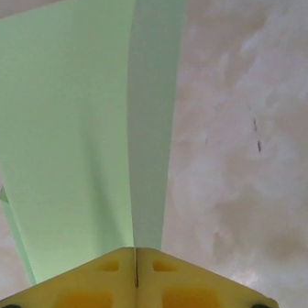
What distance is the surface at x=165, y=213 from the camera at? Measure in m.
Around 0.229 metres.
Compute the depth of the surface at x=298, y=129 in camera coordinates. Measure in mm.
I'd say 232 millimetres.
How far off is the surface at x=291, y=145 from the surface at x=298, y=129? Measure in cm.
They're about 1.1 centimetres apart.
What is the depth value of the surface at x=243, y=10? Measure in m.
Close to 0.226 metres.
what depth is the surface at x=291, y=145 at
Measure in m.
The depth is 0.232 metres.
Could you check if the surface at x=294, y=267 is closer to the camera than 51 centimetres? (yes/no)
Yes.
